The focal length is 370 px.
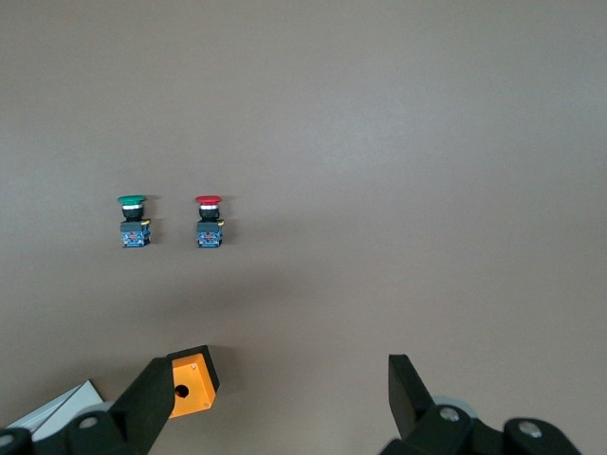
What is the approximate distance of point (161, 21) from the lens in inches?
21.13

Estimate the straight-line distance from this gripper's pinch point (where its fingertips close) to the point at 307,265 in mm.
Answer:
432

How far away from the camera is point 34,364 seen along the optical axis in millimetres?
614

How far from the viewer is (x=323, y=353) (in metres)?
0.619

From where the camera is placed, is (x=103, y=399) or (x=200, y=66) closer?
(x=200, y=66)

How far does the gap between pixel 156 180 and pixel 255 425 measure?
0.449 meters

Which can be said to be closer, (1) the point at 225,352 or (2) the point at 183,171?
(2) the point at 183,171

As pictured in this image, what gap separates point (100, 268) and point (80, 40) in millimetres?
349

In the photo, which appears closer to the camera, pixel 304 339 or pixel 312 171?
pixel 312 171

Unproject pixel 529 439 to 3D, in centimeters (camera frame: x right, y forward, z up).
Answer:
(5.6, 9.1, -5.3)

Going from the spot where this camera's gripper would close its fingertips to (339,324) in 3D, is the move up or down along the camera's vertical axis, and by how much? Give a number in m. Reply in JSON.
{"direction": "down", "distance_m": 0.100}

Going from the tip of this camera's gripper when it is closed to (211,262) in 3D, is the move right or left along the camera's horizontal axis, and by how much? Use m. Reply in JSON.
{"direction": "left", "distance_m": 0.141}

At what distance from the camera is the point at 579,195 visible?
1.912ft

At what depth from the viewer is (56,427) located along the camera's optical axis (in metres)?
0.511

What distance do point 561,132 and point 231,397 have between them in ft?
2.263

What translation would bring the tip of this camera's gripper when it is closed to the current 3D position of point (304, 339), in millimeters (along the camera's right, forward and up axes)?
(9, 451, -126)

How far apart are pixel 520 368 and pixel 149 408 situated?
26.82 inches

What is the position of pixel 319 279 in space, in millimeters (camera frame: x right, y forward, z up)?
(22, 599, -82)

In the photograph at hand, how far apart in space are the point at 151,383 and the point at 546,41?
680mm

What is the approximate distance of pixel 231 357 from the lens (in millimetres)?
618

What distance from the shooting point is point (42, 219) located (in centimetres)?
57.9

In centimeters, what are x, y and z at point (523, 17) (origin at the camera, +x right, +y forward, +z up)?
(32.3, 54.1, 31.5)

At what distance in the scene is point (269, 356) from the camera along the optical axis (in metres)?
0.619

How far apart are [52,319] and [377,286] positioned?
21.32 inches

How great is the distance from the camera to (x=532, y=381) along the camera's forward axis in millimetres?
632
